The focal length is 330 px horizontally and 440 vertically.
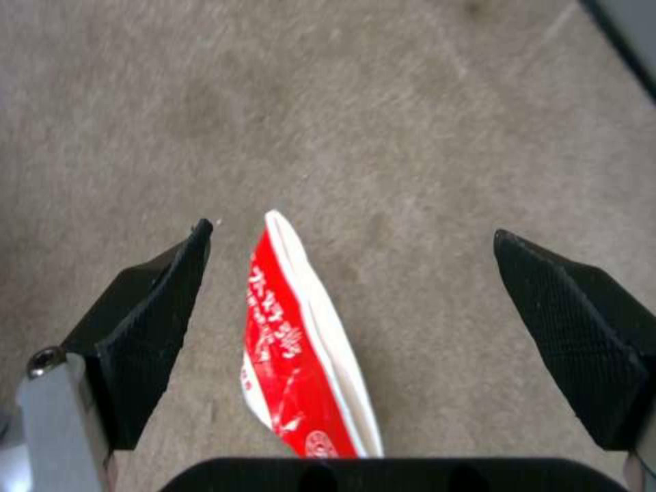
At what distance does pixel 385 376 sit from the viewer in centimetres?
31.2

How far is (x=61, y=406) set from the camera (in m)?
0.063

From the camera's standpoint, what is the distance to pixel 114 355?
2.88 inches

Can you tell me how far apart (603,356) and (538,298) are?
24 millimetres

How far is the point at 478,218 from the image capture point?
1.188 feet

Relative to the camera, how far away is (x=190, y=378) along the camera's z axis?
280 millimetres

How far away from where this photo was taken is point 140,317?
0.267 ft

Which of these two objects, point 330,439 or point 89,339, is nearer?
point 89,339

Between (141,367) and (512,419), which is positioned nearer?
(141,367)

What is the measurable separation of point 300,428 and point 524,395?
0.772 feet

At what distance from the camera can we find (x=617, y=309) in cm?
8.0

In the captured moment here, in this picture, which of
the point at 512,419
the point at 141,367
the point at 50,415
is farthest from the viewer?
the point at 512,419

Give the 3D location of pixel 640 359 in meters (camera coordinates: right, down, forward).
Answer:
(0.066, 0.018, 0.070)

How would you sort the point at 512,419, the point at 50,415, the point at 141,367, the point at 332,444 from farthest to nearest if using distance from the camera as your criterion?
the point at 512,419 > the point at 332,444 > the point at 141,367 > the point at 50,415

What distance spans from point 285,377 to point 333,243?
0.362ft

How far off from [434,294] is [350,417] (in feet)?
0.531

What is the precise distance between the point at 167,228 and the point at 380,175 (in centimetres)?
20.7

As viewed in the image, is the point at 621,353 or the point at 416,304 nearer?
the point at 621,353

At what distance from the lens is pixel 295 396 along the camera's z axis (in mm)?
254

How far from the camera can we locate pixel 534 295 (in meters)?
0.101

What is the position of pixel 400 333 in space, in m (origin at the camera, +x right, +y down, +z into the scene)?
(0.069, 0.065, 0.324)

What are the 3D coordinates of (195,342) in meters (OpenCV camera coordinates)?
(-0.115, 0.064, 0.286)

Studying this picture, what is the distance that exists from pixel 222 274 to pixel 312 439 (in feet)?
0.436
